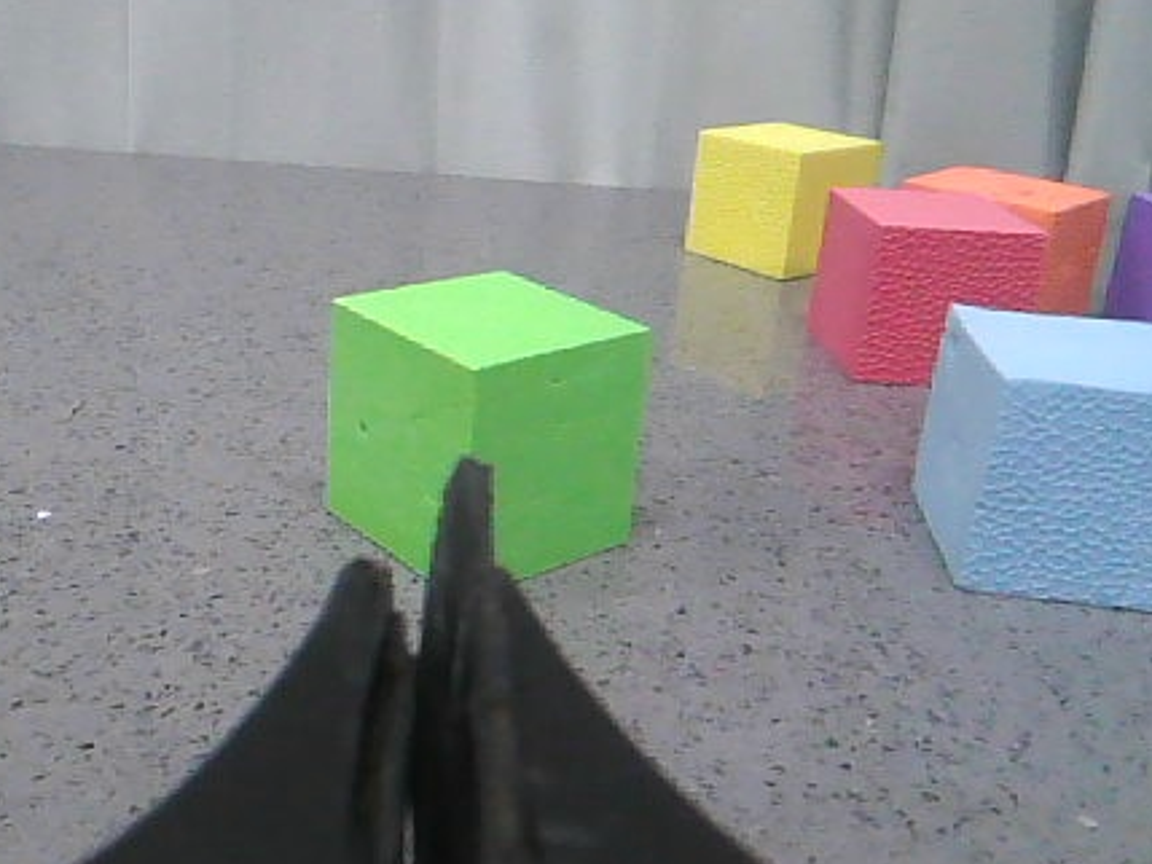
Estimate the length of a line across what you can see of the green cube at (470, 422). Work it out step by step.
Physical size ≈ 8.3 cm
Opposite edges: (327, 415), (643, 432)
Size in the image = √((643 − 327)² + (432 − 415)²) = 316 px
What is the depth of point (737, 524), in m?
0.37
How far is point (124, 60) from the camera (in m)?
0.77
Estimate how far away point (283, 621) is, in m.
0.31
